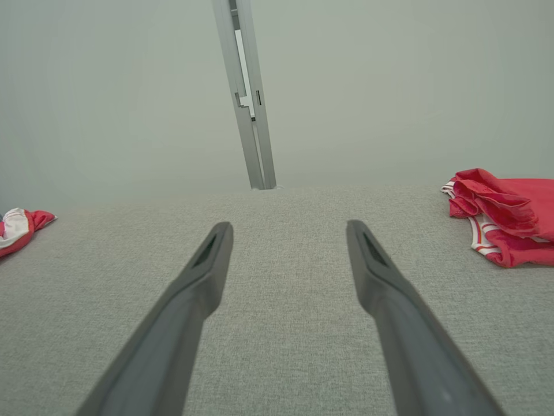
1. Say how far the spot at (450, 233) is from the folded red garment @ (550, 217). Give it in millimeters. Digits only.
89
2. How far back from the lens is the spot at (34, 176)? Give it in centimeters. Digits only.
91.0
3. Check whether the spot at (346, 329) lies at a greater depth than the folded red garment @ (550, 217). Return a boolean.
false
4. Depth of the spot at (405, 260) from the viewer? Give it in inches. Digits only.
11.3
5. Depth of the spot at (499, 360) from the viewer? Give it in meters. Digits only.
0.194
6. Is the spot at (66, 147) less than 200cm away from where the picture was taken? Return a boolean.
true
